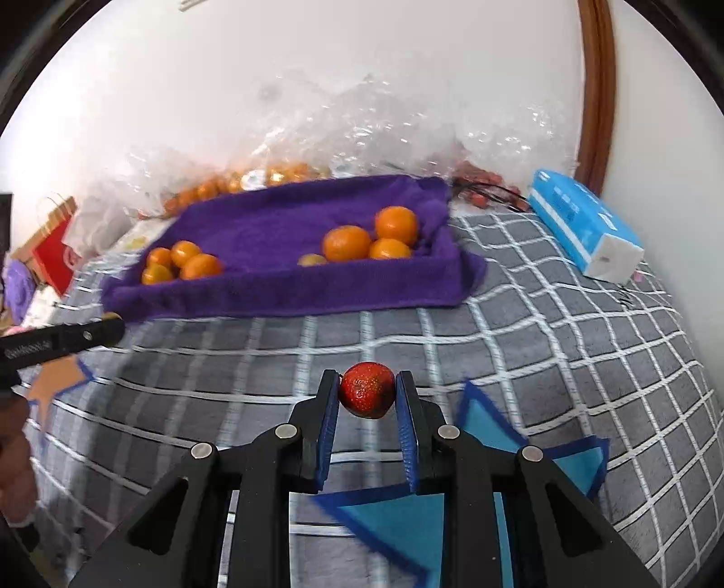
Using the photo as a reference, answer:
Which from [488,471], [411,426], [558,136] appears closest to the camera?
[488,471]

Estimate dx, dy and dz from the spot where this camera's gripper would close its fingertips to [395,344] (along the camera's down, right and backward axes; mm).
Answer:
(-12, 18, -53)

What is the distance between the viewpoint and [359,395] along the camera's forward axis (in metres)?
0.11

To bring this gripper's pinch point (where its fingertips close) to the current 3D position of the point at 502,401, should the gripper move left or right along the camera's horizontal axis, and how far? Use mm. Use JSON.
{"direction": "right", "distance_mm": 78}

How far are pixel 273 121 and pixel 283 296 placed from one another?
0.36 metres

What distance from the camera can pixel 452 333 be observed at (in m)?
0.19

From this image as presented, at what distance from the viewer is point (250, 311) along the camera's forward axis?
20.7 cm

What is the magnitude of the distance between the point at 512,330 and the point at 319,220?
240 mm

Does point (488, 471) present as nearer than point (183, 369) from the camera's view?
Yes

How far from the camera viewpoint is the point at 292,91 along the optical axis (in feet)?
1.11

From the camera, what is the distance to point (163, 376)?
0.17 m

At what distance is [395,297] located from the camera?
0.20m

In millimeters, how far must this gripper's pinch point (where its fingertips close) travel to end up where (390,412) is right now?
30

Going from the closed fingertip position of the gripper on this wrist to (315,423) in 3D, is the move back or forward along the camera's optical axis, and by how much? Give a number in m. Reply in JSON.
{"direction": "back", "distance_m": 0.048}

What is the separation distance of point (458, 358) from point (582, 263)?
180 millimetres

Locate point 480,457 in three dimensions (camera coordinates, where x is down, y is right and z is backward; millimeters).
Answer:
(41, 31, -64)

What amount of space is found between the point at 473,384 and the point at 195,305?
0.22m

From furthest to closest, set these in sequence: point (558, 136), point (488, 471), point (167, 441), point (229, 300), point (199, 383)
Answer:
point (558, 136) → point (229, 300) → point (199, 383) → point (167, 441) → point (488, 471)

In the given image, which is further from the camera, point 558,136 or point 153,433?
point 558,136

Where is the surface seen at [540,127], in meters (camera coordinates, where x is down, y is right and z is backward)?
(-0.290, 0.279, -0.312)

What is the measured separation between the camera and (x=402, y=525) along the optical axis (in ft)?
0.32

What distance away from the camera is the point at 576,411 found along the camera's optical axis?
0.12 m

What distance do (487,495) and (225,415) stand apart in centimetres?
15.2

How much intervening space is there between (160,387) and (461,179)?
42.4 centimetres

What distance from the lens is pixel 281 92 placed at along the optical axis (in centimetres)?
33.4

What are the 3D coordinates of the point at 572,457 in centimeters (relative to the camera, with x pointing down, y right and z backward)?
(8.3, 11.4, -10.6)

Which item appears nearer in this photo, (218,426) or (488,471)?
(488,471)
